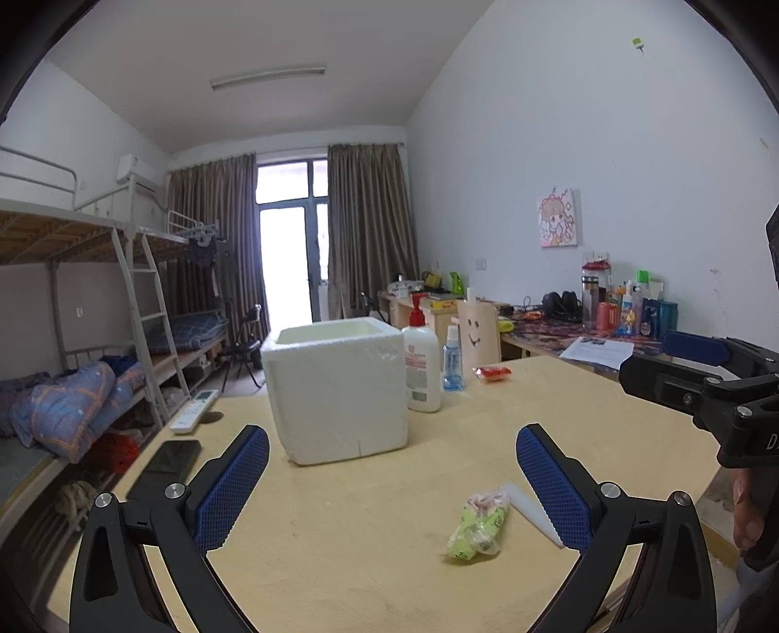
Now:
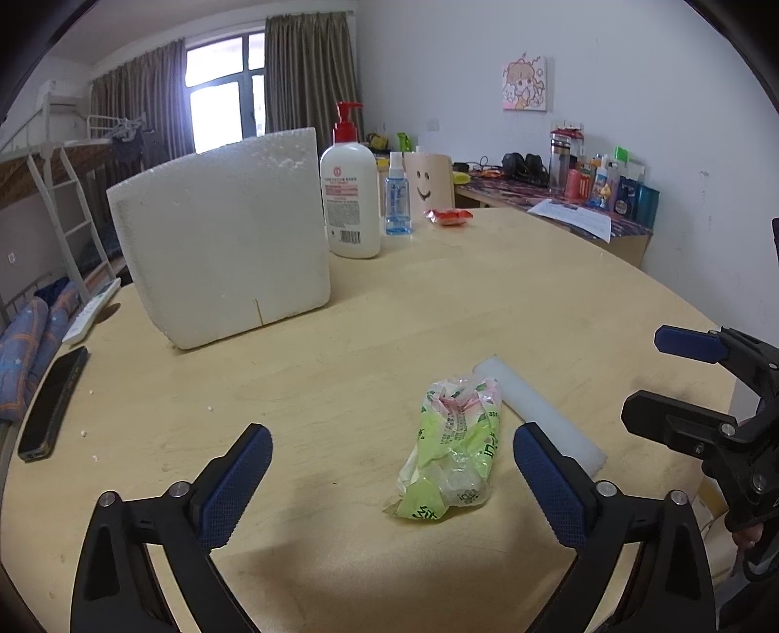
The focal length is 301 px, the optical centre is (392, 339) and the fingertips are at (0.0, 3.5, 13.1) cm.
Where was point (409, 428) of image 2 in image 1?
[456, 520]
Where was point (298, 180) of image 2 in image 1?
[393, 368]
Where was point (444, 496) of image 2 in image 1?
[472, 546]
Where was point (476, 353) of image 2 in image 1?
[501, 479]
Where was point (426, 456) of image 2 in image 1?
[464, 527]
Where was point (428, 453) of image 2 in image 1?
[465, 525]
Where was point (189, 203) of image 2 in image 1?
[322, 374]
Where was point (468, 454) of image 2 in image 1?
[485, 525]
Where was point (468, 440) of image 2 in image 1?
[486, 520]
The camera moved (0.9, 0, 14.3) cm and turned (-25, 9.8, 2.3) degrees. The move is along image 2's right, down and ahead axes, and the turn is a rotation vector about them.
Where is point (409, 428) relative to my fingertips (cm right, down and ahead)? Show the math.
Match in image 1: (456, 520)
Lens distortion: too large to triangulate
Depth: about 16.9 cm
Right of the camera: about 1.0 cm
Down from the camera: about 5.2 cm
From the fingertips = (right, down, depth) - fingertips = (1.0, 5.2, 16.9) - (0.0, 3.5, 13.1) = (1.0, 1.7, 3.8) cm
Would the fingertips close on that exact spot? no
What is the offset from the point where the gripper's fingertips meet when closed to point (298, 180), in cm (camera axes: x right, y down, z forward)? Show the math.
Match in image 1: (393, 368)
Lens distortion: too large to triangulate
Depth: about 19.7 cm
Right of the camera: about -7.1 cm
Down from the camera: about -12.0 cm
From the fingertips = (right, down, depth) - fingertips = (-7.1, -12.0, 19.7) - (0.0, 3.5, 13.1) = (-7.1, -15.5, 6.6) cm
Would the fingertips close on that exact spot? no
